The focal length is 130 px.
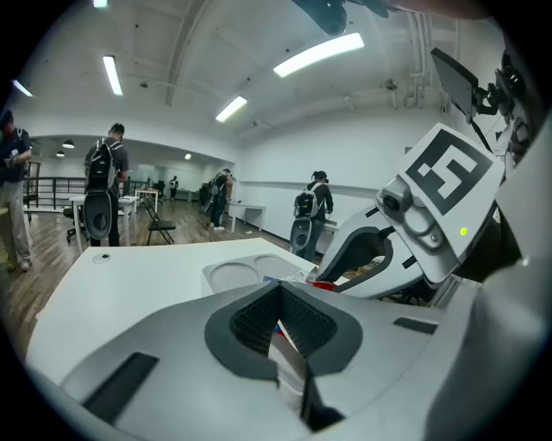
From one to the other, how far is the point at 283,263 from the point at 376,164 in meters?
2.515

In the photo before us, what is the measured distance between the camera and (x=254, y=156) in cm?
413.0

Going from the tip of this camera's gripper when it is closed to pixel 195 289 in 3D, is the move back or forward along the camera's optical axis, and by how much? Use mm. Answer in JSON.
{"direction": "forward", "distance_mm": 155}

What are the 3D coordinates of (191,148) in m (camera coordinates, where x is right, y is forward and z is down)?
(-2.820, 3.366, -2.188)

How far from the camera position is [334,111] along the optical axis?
7.470 feet

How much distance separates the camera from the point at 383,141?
1.740m

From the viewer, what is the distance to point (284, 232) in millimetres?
3399

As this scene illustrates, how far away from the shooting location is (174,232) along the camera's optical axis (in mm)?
2455

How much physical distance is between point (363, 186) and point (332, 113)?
71.07 inches

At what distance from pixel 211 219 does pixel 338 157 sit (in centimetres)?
339.7

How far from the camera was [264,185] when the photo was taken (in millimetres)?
3918

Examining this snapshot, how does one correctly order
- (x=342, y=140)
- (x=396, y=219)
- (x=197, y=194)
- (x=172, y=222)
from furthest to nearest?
(x=197, y=194) > (x=342, y=140) > (x=172, y=222) > (x=396, y=219)

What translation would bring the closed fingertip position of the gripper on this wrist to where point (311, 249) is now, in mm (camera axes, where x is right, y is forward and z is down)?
(494, 1889, 455)

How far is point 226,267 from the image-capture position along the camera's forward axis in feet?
0.801

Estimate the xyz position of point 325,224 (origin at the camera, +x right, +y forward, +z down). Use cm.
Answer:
(74.3, 206.1, 11.4)

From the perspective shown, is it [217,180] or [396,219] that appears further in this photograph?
[217,180]

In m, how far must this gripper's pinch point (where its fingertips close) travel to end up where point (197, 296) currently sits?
0.273

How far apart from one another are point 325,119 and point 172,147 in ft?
14.027

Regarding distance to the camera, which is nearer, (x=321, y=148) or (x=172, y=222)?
(x=172, y=222)

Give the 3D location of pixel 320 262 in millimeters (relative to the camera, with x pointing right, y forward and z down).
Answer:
(798, 2442, 892)

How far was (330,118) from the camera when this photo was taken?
2.348 m

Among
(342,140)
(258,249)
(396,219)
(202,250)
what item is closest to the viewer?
(396,219)

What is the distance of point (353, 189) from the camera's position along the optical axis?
2247mm

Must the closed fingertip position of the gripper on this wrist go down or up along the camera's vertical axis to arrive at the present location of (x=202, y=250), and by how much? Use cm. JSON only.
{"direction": "down", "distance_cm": 7.8}

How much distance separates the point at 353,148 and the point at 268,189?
2443 millimetres

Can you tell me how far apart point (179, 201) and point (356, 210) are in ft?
22.415

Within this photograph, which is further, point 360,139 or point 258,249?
point 360,139
